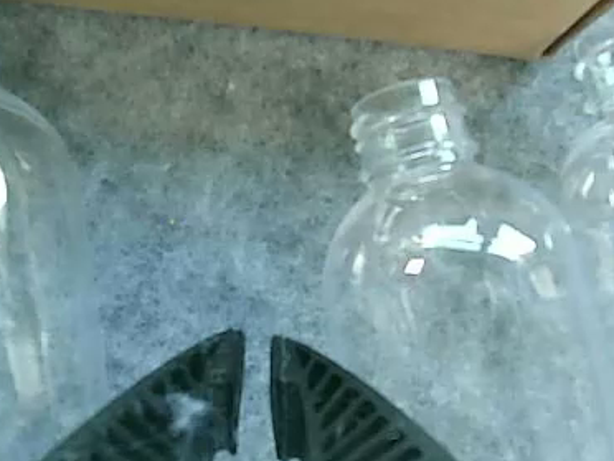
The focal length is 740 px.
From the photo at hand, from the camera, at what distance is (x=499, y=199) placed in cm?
14.4

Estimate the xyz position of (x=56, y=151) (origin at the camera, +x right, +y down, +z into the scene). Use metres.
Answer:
(-0.047, -0.015, 0.141)

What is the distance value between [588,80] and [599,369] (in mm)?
57

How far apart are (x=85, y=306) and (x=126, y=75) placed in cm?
4.5

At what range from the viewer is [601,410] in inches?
5.49

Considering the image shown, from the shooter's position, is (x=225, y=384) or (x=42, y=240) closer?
(x=225, y=384)

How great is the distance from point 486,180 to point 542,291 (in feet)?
0.077

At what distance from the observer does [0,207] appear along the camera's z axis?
0.137m

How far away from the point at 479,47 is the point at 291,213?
0.160 ft

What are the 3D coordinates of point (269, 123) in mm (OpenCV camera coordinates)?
(-7, -21, 144)

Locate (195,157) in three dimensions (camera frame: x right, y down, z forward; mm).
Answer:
(-21, -14, 142)

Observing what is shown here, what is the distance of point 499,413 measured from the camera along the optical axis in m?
0.138

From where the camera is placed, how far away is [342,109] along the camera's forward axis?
0.145 m

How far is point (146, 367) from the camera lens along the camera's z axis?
0.136 meters

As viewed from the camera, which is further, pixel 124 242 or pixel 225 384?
pixel 124 242

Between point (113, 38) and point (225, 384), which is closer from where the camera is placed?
point (225, 384)

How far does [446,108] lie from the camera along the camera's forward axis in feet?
0.477

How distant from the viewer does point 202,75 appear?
14.5 cm

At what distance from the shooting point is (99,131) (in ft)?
0.466

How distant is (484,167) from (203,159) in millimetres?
54
